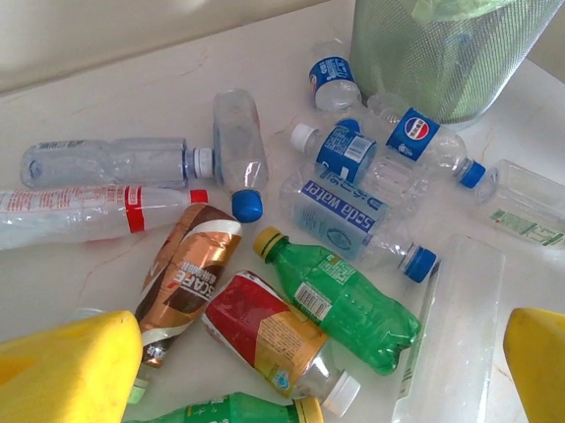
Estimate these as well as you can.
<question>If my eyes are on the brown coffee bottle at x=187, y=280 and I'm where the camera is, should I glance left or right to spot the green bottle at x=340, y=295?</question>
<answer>Right</answer>
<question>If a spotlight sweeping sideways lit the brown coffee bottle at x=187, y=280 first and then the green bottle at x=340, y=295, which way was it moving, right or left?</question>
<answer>Right</answer>
